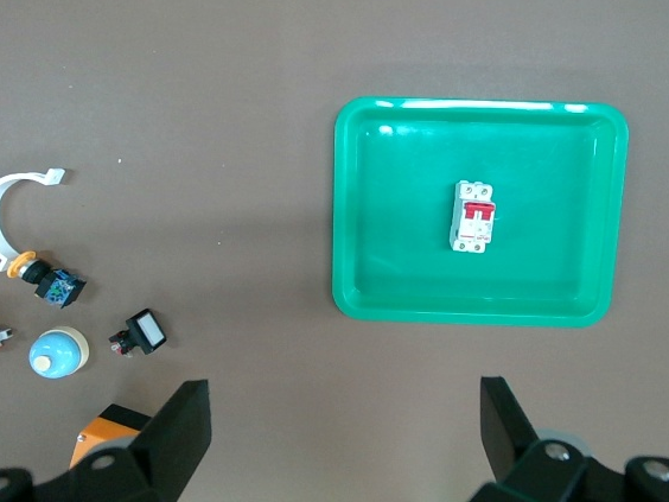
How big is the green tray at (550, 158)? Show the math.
True size ≈ 33.5 cm
Edges: (334, 207), (620, 216)
Apparent size = √((620 - 334)² + (216 - 207)²) = 286 px
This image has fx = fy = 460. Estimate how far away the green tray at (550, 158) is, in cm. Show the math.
Distance = focal length × true size / apparent size = 460 × 33.5 / 286 = 53.9 cm
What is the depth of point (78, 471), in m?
0.100
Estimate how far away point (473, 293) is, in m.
0.576
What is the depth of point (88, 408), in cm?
61.9
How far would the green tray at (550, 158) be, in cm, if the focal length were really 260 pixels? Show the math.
Distance = focal length × true size / apparent size = 260 × 33.5 / 286 = 30.5 cm
